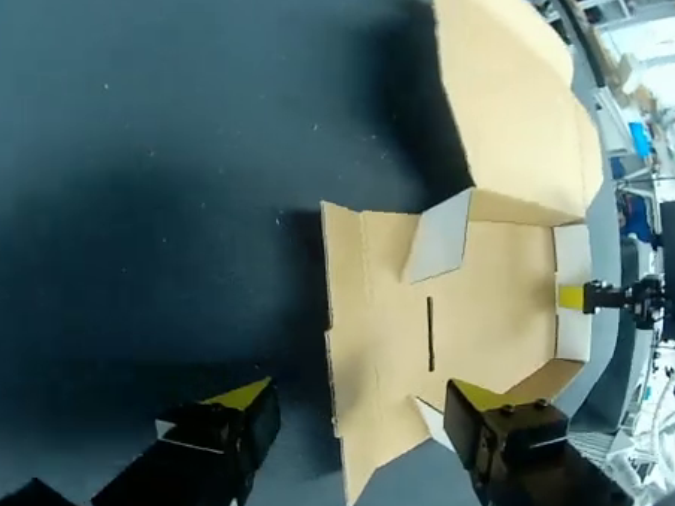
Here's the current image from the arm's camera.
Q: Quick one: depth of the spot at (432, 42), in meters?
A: The depth is 0.193 meters.
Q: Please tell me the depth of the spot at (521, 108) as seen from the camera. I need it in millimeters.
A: The camera is 153 millimeters from the spot at (521, 108).
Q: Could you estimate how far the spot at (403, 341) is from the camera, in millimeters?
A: That's 160 millimeters.
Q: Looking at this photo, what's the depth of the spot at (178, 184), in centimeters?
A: Close to 11.2 centimeters.
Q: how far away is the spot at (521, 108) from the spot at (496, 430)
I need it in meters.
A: About 0.177 meters.
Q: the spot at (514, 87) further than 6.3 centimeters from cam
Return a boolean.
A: true
